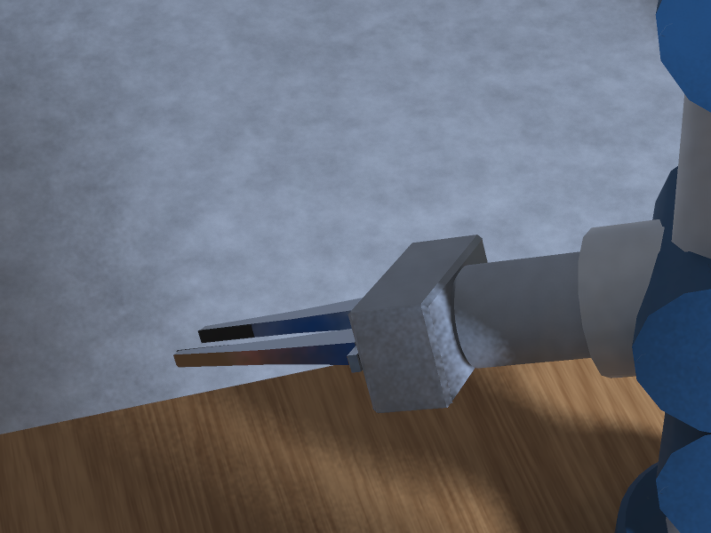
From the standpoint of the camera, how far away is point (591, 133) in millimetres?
2639

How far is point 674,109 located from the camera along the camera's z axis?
2.684 meters

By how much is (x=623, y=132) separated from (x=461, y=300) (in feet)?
6.164

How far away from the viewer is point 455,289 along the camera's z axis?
2.680ft

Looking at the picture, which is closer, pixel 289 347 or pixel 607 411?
pixel 289 347

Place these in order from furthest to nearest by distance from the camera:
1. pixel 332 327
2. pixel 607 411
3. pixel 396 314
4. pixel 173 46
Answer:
pixel 173 46
pixel 607 411
pixel 332 327
pixel 396 314

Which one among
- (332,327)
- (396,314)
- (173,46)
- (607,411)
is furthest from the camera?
(173,46)

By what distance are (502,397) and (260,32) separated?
189.9 cm

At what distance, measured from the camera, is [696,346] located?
2.435 feet

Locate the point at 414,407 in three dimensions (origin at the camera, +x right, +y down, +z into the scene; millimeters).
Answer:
(28, 68, 811)

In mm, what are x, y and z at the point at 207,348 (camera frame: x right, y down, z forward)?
(-77, 43, 879)

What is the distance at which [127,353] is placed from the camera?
228.6cm

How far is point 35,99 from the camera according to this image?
8.873 ft

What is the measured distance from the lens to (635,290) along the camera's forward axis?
0.766 m

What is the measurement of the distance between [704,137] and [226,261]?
5.752 ft

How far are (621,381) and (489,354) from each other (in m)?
0.237

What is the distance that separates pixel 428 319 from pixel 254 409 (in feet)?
0.809

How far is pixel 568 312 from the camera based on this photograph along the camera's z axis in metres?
0.789

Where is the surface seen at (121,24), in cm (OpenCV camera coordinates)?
(-39.8, -41.1, 285.8)

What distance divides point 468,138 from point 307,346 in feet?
5.962

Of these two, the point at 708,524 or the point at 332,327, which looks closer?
the point at 708,524

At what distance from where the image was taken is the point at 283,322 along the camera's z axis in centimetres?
89.2

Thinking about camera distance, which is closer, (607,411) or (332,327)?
(332,327)
